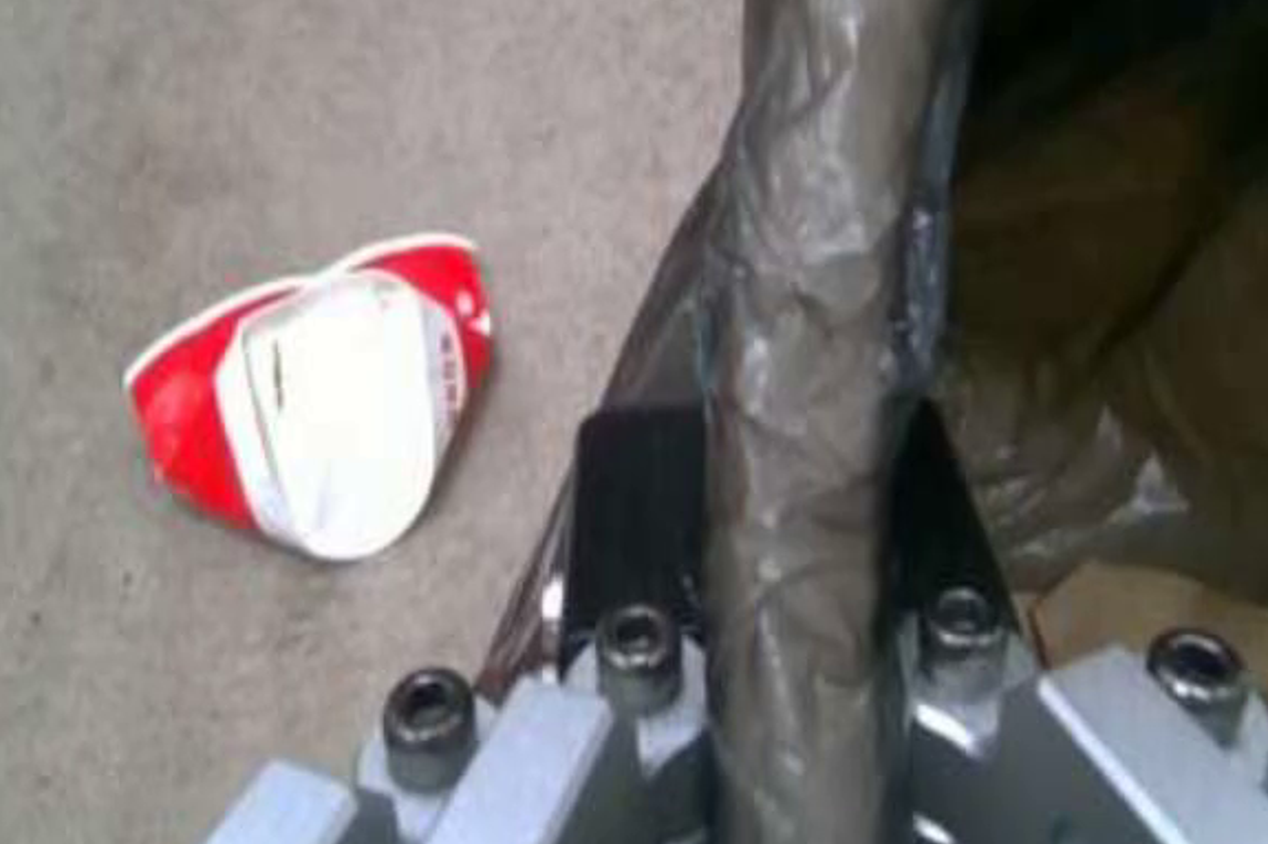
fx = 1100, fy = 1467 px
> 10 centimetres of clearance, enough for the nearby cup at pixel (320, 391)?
Nope.
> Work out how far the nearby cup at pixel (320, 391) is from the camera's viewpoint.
About 46.0 centimetres.
